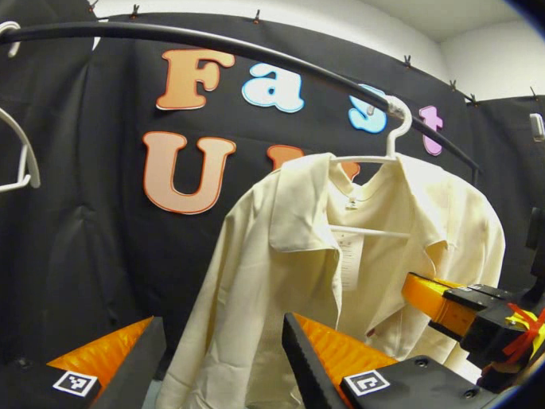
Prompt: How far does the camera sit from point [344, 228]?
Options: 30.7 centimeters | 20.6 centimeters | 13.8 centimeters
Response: 30.7 centimeters

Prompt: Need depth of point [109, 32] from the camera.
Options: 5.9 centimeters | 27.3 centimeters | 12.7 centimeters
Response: 12.7 centimeters

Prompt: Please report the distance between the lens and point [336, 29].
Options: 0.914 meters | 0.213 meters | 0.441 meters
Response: 0.914 meters

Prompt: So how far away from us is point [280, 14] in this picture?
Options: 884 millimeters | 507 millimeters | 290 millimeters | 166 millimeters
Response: 884 millimeters

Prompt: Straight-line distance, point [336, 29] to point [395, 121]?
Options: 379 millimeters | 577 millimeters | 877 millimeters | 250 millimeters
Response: 577 millimeters

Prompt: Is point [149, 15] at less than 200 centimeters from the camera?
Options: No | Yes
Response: Yes

